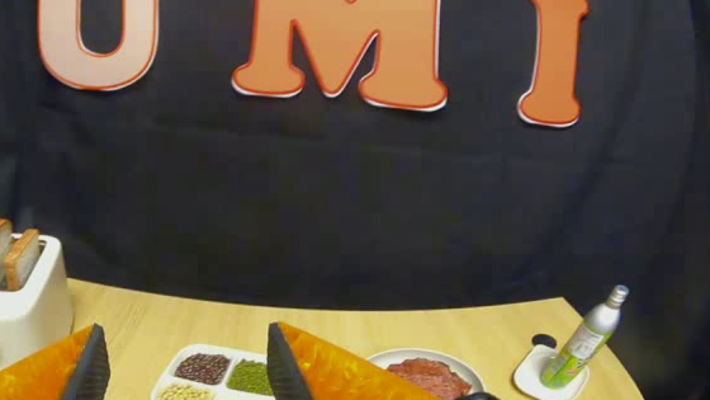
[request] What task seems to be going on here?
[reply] A robot or hand-held gripper with orange fingers seems to be about to handle food or other items set out on a table.
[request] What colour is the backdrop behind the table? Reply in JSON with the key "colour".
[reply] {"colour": "black"}
[request] Along the viewing direction, how far away is the white toaster seen at x=4, y=300?
[reply] 32.3 centimetres
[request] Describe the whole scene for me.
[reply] A light wooden table stands in front of a dark cloth backdrop with large orange and peach letters on it. On the table are a white toaster holding bread, a divided white tray of beans or grains, a plate of something reddish that looks like meat, and a bottle on a small white dish. Two orange and black gripper fingers reach in from the bottom of the view.
[request] what is distance of the spot at pixel x=18, y=28 to the camera
[reply] 55.3 centimetres
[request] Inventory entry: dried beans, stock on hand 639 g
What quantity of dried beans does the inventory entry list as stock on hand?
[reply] The entry lists 639 g of dried beans on hand.
